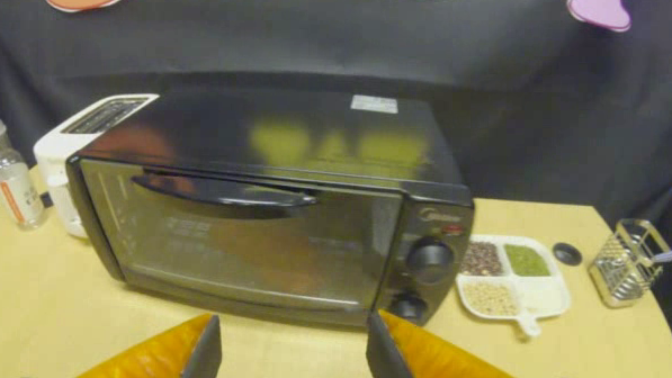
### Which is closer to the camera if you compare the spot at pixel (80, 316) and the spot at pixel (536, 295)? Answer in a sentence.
Comparing the spot at pixel (80, 316) with the spot at pixel (536, 295), the nearer to the camera is the spot at pixel (80, 316).

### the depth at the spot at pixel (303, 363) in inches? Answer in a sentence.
The camera sees the spot at pixel (303, 363) at a depth of 12.6 inches.

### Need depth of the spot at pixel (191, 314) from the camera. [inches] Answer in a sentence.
In this image, the depth of the spot at pixel (191, 314) is roughly 14.1 inches.

